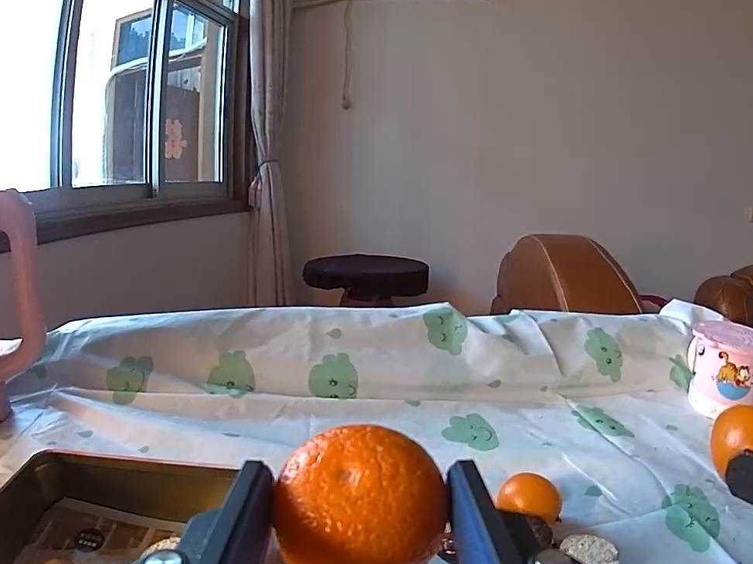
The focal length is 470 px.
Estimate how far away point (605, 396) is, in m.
0.430
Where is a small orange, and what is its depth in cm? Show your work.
Location: (361, 498)
Edges: (273, 509), (447, 509)
Span in the image = 447 - 273 = 174 px
Physical span ≈ 4.2 cm
Distance = focal length × physical span / span in the image = 470 × 4.2 / 174 = 11.3 cm
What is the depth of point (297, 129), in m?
2.437
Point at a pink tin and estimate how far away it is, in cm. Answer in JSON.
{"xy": [729, 356], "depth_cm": 35.3}
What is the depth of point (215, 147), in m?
2.114
